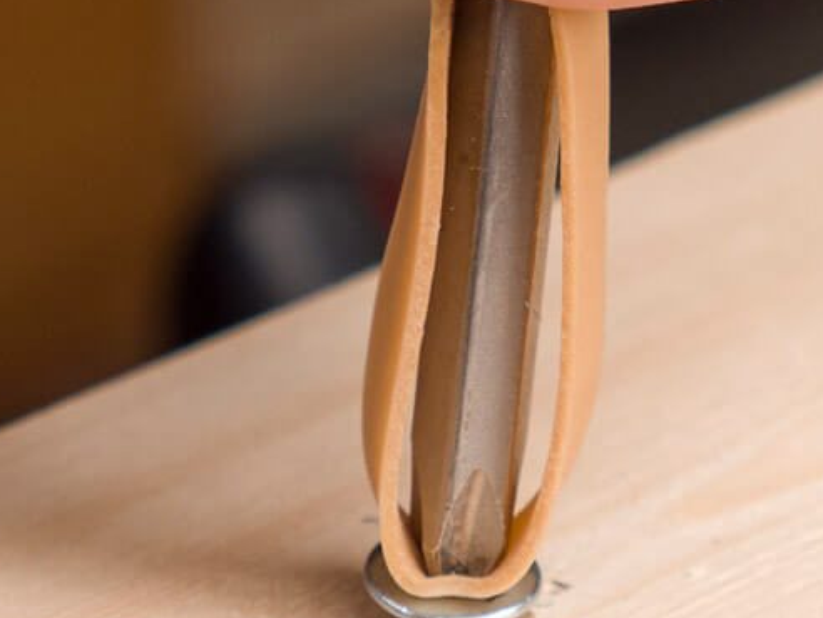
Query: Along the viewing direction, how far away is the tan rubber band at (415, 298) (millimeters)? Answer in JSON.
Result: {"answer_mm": 225}
